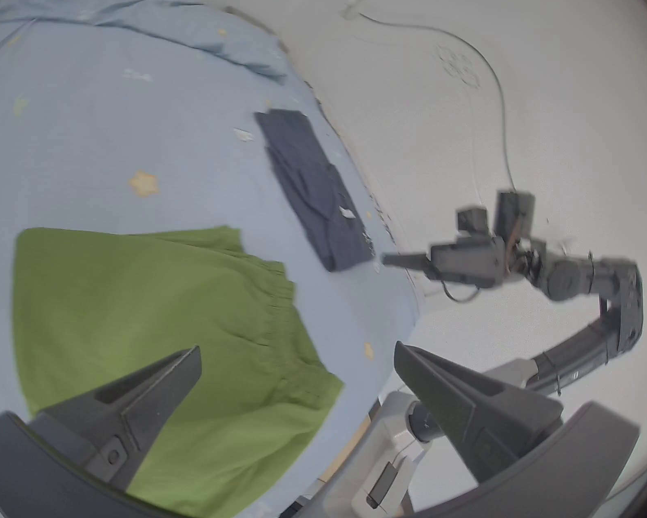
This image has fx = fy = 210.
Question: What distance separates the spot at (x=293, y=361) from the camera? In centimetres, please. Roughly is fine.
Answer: Approx. 23 cm

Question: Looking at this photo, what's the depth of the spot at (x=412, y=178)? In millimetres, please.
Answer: Approx. 714 mm

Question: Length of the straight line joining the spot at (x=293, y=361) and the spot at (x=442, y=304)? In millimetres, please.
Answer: Approx. 669 mm

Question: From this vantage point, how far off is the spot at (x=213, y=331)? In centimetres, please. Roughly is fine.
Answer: Approx. 19 cm

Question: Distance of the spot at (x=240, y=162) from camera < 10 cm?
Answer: No

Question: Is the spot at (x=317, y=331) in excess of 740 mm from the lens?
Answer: No

